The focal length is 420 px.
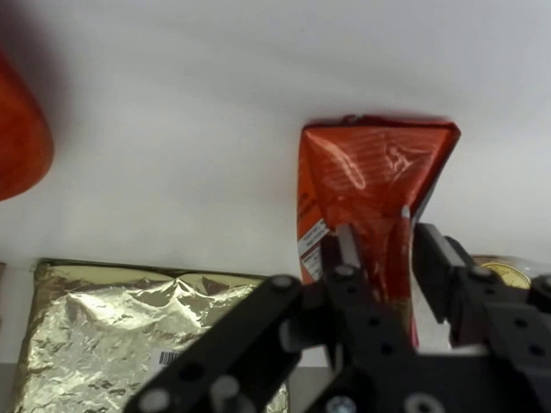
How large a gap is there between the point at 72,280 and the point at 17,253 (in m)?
0.055

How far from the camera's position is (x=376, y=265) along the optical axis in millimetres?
168

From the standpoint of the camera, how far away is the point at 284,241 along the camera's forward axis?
361mm

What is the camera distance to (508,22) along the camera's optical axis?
0.134 m

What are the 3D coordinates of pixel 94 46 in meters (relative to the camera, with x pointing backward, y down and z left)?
(-0.154, -0.056, 0.063)

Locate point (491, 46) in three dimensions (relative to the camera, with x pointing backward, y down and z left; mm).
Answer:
(-144, -57, -76)

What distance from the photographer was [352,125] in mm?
180

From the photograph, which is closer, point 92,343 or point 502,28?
point 502,28

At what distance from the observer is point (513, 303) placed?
104mm

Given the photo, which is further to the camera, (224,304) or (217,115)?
(224,304)

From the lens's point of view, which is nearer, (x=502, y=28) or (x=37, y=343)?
(x=502, y=28)

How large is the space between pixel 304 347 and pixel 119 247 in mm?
310

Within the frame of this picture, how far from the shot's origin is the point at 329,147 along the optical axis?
0.179m

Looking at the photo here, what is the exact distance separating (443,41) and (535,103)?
0.201 feet

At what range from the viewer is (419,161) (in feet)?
0.564

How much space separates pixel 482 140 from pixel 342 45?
0.099m

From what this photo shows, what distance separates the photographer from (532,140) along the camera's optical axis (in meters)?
0.200

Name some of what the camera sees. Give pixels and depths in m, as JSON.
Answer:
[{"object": "packet", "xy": [375, 171], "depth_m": 0.174}]
